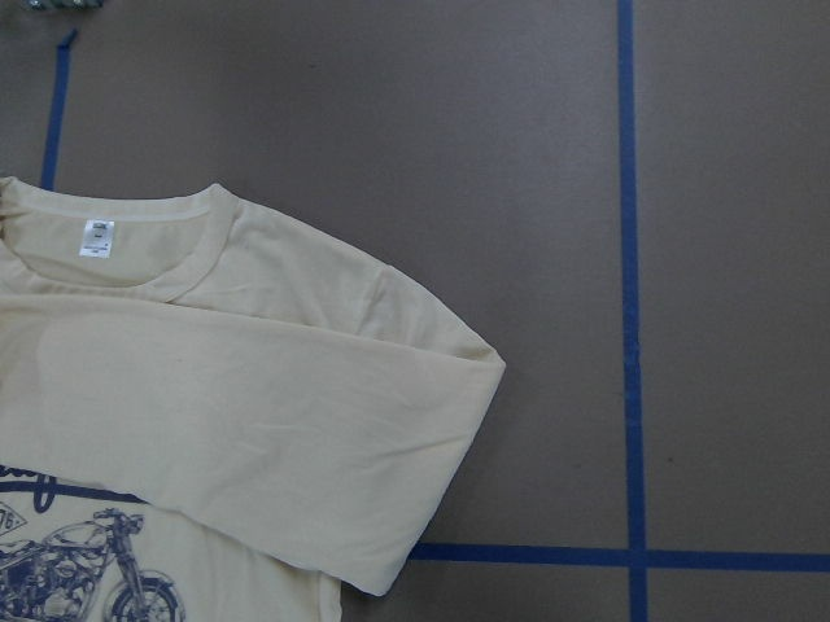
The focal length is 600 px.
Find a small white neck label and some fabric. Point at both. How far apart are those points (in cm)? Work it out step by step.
Small white neck label: at (96, 245), depth ~ 41.1 cm
Fabric: at (240, 372), depth ~ 38.6 cm
Gap in the image plane ~ 13.6 cm
Depth gap = 41.1 - 38.6 = 2.5 cm
Distance = sqrt(gap in the image plane**2 + depth gap**2) = sqrt(13.6**2 + 2.5**2) = 13.8 cm
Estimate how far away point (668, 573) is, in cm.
34.8
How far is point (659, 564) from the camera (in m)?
0.35
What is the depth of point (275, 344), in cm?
38.6
